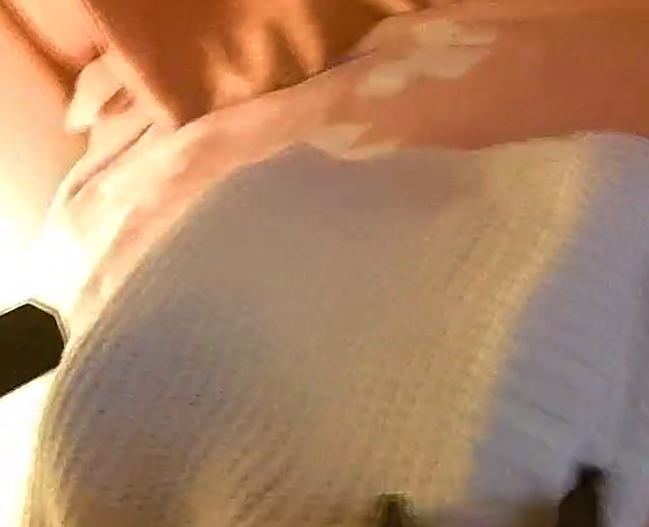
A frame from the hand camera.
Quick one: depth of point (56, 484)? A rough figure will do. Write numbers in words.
five inches

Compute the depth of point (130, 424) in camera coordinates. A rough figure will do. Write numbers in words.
five inches

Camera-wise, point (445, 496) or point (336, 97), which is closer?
point (445, 496)

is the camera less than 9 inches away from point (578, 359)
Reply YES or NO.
YES

